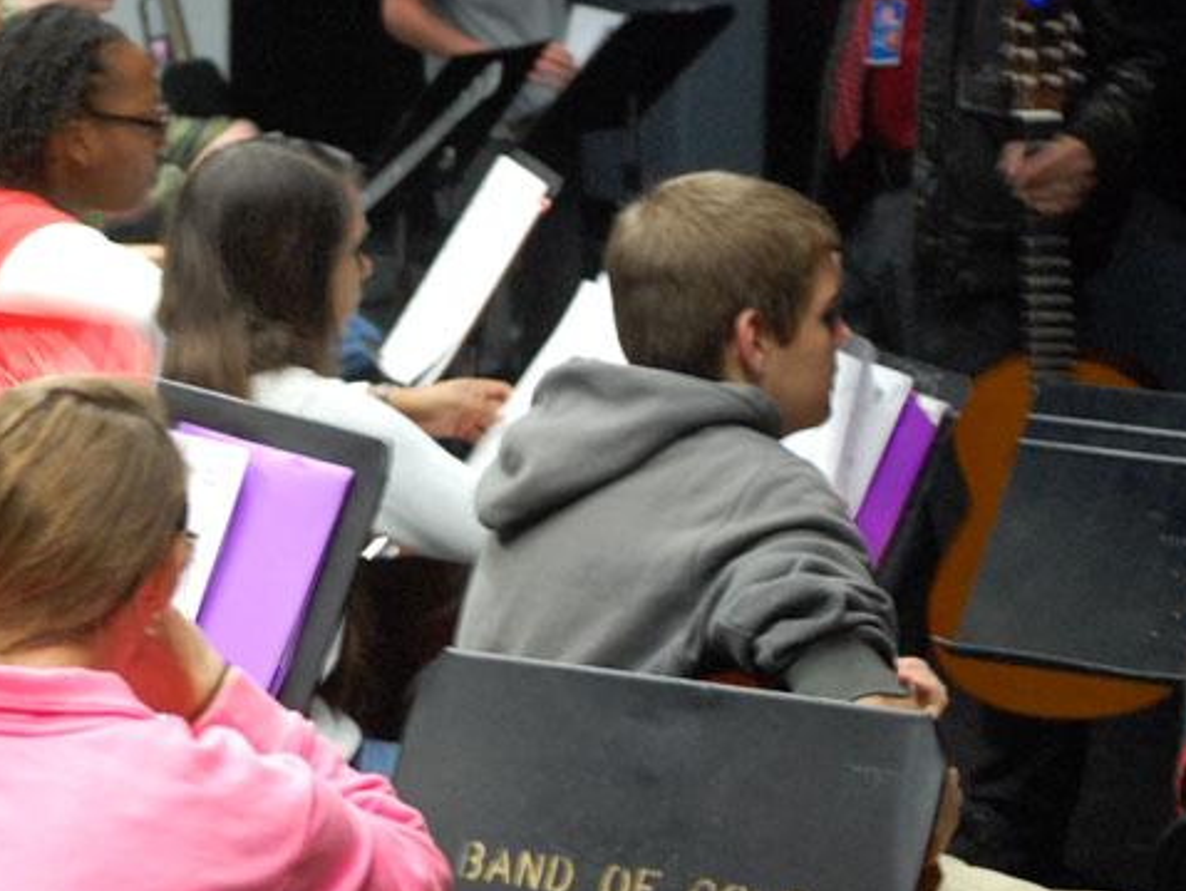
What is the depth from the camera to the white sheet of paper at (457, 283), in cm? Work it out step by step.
Edge pixels: (532, 164), (397, 383)
Physical span parallel to the image plane ≈ 39.4 cm
Span in the image = √((532 - 397)² + (383 - 164)²) = 257 px
Focal length ≈ 3080 px
Distance = focal length × physical span / span in the image = 3080 × 39.4 / 257 = 472.2 cm
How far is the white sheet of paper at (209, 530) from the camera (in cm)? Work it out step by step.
Edge pixels: (191, 426), (195, 617)
Physical span parallel to the image plane ≈ 18.3 cm
Span in the image = √((195 - 191)² + (617 - 426)²) = 191 px
Distance = focal length × physical span / span in the image = 3080 × 18.3 / 191 = 295.1 cm
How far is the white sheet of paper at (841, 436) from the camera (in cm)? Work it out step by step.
Edge pixels: (910, 376), (837, 494)
Physical span parallel to the image plane ≈ 16.2 cm
Span in the image = √((910 - 837)² + (494 - 376)²) = 139 px
Distance = focal length × physical span / span in the image = 3080 × 16.2 / 139 = 359.0 cm
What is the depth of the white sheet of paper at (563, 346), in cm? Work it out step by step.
Edge pixels: (606, 277), (479, 475)
Physical span parallel to the image plane ≈ 30.0 cm
Span in the image = √((606 - 479)² + (475 - 277)²) = 235 px
Distance = focal length × physical span / span in the image = 3080 × 30.0 / 235 = 393.2 cm
